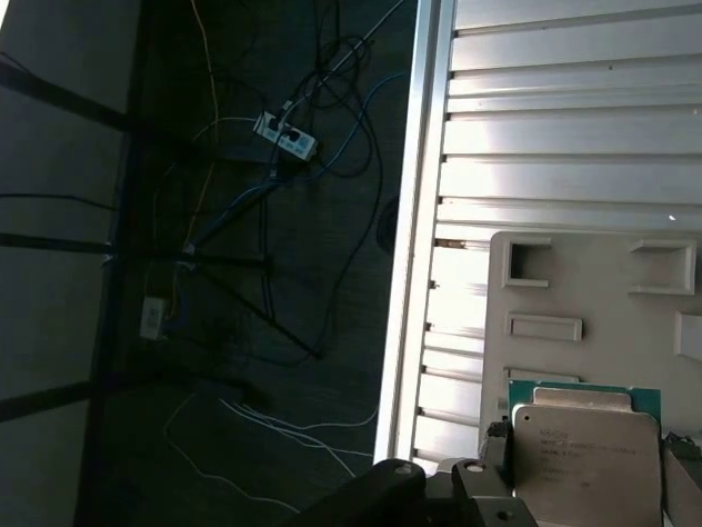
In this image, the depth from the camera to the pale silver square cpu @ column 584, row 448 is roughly 6 inches.
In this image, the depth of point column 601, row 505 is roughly 5 inches.
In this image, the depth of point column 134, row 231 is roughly 58 inches.
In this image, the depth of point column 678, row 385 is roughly 12 inches.
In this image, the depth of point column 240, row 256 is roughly 52 inches.
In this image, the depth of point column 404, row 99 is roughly 47 inches.
